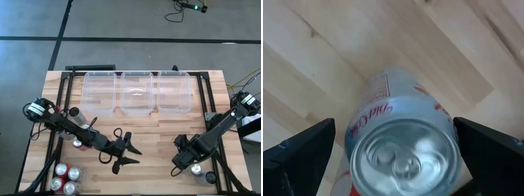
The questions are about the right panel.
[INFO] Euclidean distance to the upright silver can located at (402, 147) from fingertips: 2.6 cm
